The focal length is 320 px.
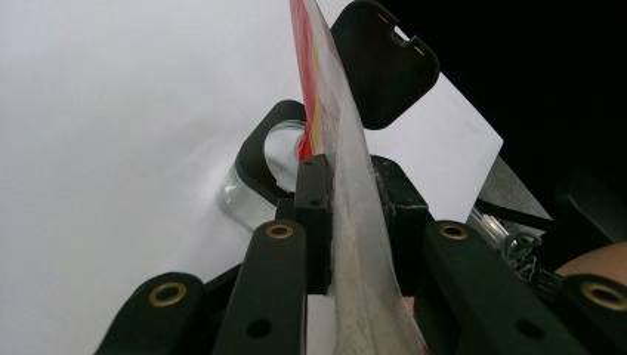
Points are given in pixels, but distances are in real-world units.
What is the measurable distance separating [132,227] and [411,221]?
217 millimetres

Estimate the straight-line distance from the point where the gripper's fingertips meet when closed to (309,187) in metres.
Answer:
0.024

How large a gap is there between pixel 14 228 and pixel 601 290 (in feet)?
0.926

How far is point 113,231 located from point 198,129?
0.349 ft

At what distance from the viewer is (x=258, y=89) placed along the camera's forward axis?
1.065 feet

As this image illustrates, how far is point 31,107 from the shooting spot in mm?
231

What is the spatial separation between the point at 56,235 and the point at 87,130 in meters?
0.081

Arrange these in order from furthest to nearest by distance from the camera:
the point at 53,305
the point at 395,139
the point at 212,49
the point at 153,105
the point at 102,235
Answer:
the point at 395,139 → the point at 212,49 → the point at 153,105 → the point at 102,235 → the point at 53,305

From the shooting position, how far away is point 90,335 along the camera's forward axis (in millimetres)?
199

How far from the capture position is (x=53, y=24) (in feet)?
0.854

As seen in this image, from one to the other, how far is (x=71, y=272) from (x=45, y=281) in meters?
0.014

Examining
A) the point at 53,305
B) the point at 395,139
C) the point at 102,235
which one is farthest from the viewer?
the point at 395,139

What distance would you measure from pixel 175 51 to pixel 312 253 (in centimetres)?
28.8

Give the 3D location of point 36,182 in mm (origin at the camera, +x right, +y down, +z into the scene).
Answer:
(-188, 3, 215)

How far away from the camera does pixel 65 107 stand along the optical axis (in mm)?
241

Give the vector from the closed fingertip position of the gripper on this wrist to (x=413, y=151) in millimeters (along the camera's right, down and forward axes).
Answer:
(110, -39, 270)

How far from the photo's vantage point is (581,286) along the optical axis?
2.49 inches

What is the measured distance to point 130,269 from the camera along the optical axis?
0.724ft

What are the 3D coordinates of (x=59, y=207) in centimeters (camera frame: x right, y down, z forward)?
(-17.2, 2.0, 21.6)

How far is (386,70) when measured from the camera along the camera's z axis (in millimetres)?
201

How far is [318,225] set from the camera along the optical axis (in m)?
0.083

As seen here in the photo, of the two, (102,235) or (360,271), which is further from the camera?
(102,235)

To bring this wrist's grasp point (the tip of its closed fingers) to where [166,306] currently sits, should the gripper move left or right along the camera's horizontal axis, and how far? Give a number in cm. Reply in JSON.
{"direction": "left", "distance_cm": 3.6}

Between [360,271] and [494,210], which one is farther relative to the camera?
[494,210]

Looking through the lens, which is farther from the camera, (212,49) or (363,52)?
(212,49)

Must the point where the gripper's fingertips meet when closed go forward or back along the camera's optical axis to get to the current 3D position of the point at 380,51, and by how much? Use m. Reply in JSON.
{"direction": "forward", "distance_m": 0.083}

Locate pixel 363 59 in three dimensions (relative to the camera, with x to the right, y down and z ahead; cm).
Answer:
(3.1, -7.5, 20.3)
